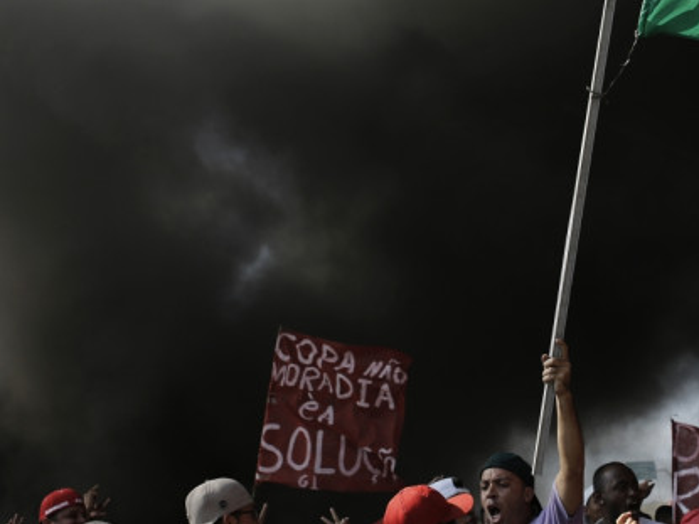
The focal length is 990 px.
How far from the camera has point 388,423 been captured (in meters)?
9.48

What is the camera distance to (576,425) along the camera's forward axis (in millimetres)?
3619

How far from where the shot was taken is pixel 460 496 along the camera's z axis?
3.97 meters

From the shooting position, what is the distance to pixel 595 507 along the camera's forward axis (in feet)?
16.7

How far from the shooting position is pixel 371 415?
9.43 m

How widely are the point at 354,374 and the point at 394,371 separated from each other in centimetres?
41

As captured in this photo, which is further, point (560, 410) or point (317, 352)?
point (317, 352)

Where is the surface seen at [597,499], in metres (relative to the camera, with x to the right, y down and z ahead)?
(1.26, 1.21, 4.97)

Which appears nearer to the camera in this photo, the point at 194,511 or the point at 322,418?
the point at 194,511

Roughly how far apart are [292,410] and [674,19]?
15.9ft

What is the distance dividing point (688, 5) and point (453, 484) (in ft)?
11.7

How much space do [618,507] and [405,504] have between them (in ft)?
6.64

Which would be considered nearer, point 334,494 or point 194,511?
point 194,511

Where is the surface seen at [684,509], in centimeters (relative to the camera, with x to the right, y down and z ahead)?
(243, 180, 703)

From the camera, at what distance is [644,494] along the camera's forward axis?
553 cm

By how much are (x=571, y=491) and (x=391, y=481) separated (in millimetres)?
6046

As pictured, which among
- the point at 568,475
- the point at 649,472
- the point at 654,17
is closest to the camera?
the point at 568,475

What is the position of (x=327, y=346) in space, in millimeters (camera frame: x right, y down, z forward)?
(-199, 795, 9451)

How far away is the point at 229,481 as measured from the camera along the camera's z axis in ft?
12.9

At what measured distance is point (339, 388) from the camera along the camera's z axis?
932 cm

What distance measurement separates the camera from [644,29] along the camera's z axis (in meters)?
6.16

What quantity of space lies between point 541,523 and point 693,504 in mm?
4019

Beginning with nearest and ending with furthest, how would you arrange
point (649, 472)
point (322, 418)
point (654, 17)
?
point (654, 17)
point (322, 418)
point (649, 472)
